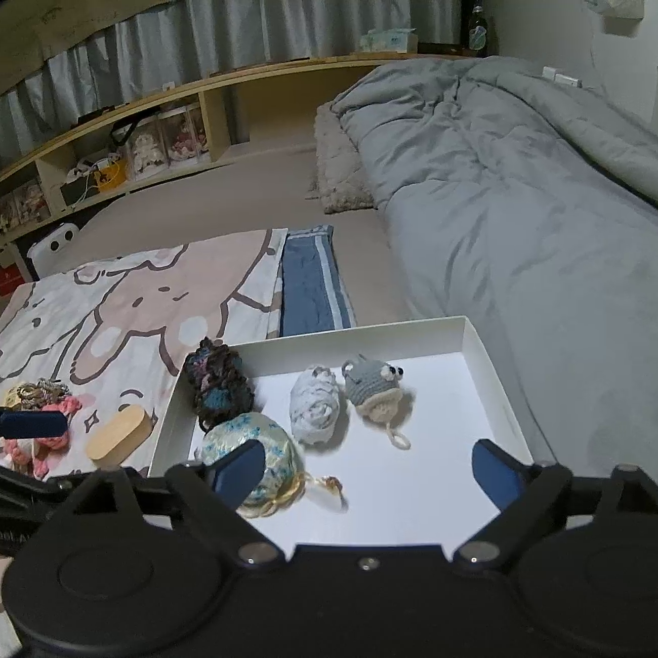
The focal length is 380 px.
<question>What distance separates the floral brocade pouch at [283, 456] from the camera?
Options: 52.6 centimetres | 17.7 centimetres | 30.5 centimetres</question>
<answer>30.5 centimetres</answer>
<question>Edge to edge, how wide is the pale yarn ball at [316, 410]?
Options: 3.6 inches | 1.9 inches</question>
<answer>1.9 inches</answer>
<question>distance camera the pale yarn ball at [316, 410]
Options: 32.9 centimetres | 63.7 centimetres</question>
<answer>32.9 centimetres</answer>
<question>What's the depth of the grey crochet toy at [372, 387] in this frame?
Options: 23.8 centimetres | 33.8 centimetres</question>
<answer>33.8 centimetres</answer>
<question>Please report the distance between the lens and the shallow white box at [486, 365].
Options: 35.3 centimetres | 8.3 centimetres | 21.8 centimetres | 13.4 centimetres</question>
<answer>35.3 centimetres</answer>
